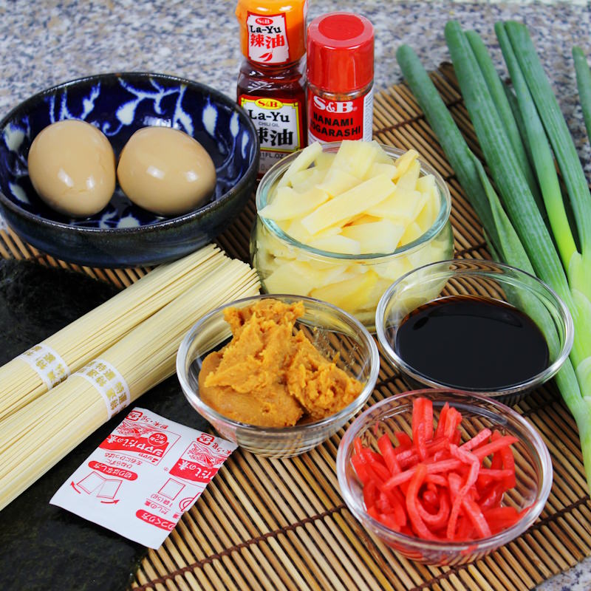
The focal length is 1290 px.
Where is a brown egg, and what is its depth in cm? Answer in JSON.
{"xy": [165, 171], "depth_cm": 67.4}
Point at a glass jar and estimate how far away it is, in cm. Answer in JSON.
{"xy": [336, 267], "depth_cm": 63.6}
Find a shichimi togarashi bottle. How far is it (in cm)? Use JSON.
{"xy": [340, 77], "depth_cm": 67.2}
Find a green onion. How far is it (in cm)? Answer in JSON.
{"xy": [538, 154], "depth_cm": 71.7}
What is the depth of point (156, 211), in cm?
69.3
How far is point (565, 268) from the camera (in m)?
0.68
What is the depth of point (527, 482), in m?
0.58
